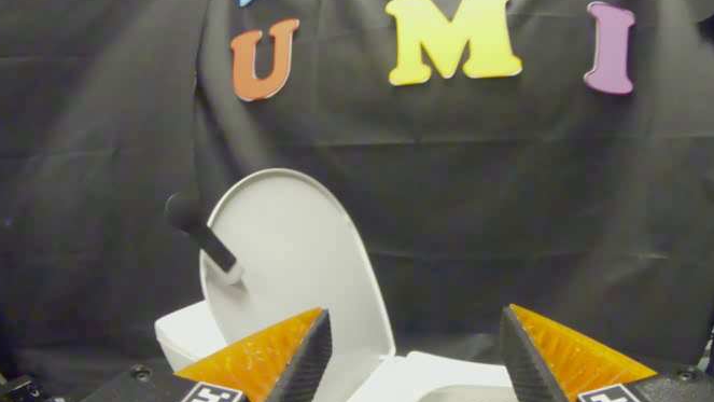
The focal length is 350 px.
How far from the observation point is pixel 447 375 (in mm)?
533

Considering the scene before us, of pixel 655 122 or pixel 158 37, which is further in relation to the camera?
pixel 158 37

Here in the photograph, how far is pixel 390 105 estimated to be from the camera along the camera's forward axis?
1013 millimetres

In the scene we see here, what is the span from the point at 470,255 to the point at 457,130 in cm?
43.6

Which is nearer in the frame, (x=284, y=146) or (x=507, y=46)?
(x=507, y=46)

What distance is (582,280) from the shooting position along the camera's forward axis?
858 mm

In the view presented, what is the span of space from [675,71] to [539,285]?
2.773 ft

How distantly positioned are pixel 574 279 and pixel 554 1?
0.967 m

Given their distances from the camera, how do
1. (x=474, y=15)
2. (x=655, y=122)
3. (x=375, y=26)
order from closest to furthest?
1. (x=655, y=122)
2. (x=474, y=15)
3. (x=375, y=26)

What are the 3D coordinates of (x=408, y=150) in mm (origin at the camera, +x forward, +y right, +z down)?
(1027, 153, -174)

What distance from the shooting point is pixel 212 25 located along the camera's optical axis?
1198mm

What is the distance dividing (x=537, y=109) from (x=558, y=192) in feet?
0.901

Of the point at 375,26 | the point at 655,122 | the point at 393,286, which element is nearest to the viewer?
the point at 655,122

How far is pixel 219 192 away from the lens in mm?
1355

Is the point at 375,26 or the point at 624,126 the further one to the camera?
the point at 375,26

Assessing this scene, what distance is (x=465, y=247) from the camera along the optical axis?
1.014m

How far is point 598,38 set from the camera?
2.232 feet

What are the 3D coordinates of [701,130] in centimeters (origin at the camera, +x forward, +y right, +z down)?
(54.6, 88.8, -19.7)

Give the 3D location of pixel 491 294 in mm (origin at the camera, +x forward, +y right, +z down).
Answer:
(1007, 413, 350)

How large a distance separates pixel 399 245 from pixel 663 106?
95.6 centimetres

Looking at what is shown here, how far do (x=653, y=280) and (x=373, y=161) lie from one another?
3.217 ft

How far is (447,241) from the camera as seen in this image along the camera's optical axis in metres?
1.039

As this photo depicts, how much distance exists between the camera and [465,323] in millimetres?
1072
